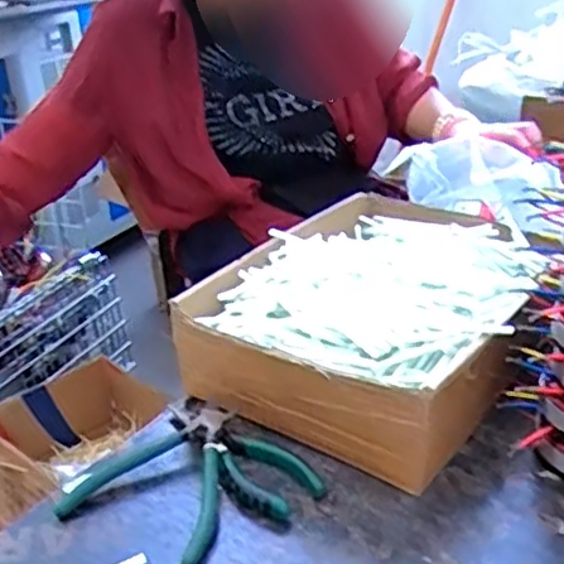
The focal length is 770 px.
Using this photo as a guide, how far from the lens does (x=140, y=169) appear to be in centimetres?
118.8

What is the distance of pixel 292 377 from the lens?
0.571m

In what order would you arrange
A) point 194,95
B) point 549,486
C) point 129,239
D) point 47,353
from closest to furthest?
point 549,486 < point 194,95 < point 47,353 < point 129,239

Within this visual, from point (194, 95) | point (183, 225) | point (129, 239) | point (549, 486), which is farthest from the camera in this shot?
point (129, 239)

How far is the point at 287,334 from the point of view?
604 mm

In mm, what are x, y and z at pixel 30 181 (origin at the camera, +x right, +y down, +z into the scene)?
(-377, -152, 1154)

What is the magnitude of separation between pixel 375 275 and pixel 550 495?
22.2 cm

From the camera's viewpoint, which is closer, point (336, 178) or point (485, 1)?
point (336, 178)

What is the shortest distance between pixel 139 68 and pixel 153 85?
0.033 metres

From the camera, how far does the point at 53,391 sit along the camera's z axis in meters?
1.218

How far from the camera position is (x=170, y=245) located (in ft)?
3.884

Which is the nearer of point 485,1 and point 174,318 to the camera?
point 174,318

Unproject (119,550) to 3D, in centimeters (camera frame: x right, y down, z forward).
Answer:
(-10.7, 17.7, 50.9)

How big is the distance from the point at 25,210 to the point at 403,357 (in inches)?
32.25

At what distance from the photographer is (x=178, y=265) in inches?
44.53

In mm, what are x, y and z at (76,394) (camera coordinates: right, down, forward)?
(-330, 180, 1234)

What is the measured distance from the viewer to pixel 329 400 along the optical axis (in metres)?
0.561

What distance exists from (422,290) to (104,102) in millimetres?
621

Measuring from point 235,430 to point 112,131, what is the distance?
65.8 centimetres

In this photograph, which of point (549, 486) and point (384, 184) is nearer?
point (549, 486)

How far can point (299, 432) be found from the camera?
1.958 feet

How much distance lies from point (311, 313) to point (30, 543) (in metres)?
0.263

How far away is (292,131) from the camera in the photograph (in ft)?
3.593
